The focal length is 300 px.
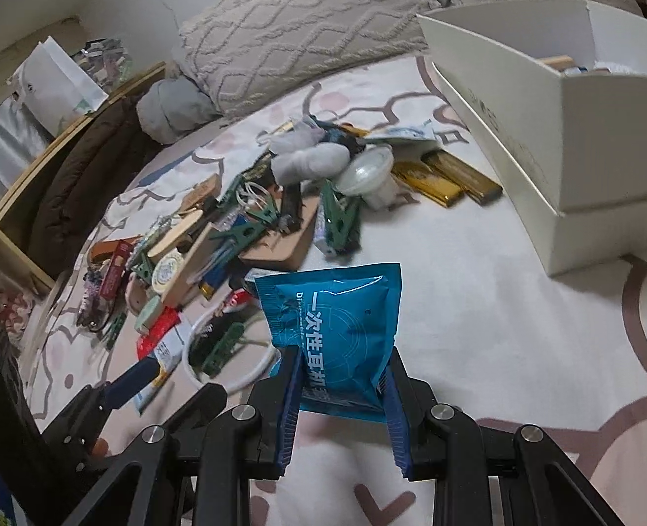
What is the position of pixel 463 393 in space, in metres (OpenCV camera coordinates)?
(0.065, 0.061, 0.123)

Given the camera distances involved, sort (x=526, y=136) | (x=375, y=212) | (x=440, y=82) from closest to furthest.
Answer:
(x=526, y=136) < (x=375, y=212) < (x=440, y=82)

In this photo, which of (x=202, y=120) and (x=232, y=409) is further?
(x=202, y=120)

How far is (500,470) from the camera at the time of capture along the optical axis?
57 mm

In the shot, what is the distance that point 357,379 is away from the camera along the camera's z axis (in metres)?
0.105

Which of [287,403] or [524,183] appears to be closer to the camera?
[287,403]

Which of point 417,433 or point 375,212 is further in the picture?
point 375,212

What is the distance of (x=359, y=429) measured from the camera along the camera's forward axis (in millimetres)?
134

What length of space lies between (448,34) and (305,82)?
1.936 ft

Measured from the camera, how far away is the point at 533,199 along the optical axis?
135 mm

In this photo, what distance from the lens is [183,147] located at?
79.7 cm

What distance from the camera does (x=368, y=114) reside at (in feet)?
1.156

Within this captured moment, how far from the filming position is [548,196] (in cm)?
11.8

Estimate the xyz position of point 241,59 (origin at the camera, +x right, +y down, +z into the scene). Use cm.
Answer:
(-21.6, -51.9, 63.2)

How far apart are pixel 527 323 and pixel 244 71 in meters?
0.801

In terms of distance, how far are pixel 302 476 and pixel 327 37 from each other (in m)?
0.797

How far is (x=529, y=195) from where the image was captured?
0.460 ft

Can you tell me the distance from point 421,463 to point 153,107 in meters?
1.054

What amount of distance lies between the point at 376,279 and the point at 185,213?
14.97 inches

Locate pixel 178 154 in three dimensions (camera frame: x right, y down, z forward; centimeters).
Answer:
(-41.4, -31.0, 75.9)

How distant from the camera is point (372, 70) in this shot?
379 millimetres

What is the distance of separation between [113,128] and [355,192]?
36.45 inches

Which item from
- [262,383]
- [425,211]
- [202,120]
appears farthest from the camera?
[202,120]
